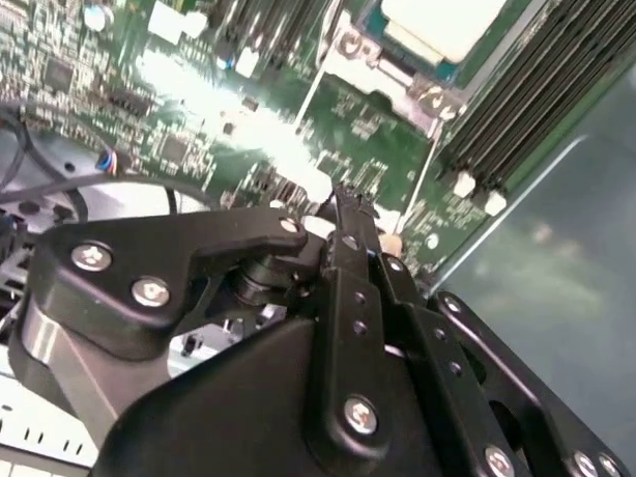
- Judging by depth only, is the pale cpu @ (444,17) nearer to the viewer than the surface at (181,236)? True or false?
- false
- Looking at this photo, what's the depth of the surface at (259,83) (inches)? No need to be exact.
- Depth: 7 in.
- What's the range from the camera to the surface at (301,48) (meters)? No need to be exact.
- I'd say 0.18 m.
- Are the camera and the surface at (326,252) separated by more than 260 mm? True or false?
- false
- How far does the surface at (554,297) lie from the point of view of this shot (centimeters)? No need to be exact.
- Roughly 17 cm from the viewpoint.
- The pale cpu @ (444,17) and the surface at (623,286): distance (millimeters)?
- Estimated: 123 mm.
